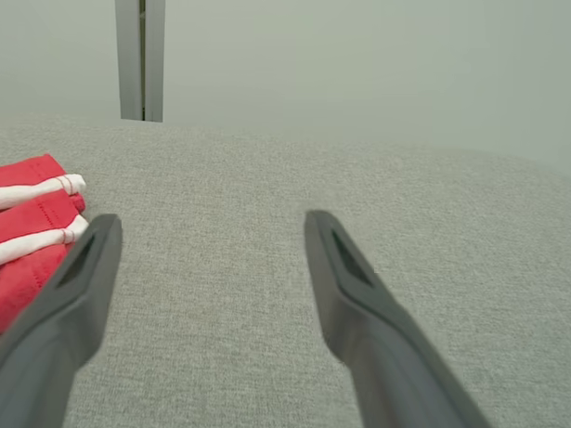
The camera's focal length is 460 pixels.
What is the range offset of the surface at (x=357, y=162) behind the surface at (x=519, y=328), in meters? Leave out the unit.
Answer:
0.155
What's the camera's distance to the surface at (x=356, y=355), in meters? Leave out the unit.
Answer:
0.083
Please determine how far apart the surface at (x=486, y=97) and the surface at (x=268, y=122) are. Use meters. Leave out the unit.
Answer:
0.354
